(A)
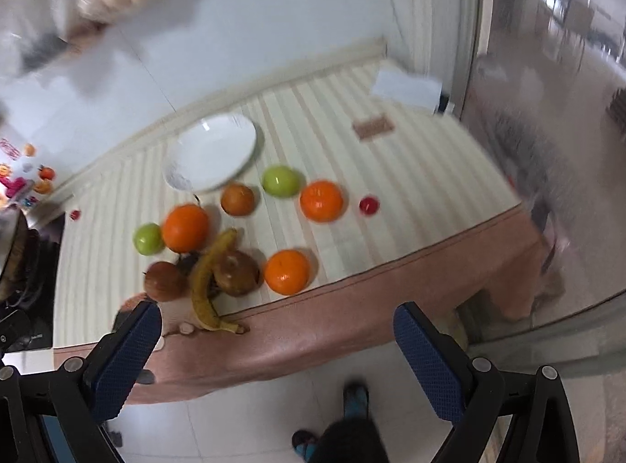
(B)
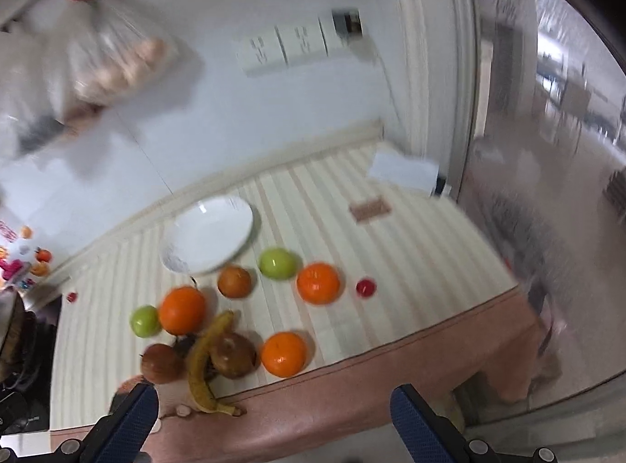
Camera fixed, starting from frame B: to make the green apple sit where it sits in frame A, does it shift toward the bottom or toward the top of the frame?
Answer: Toward the top.
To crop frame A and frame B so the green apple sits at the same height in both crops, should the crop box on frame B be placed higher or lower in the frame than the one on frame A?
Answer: Lower.
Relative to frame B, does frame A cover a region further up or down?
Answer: Down.
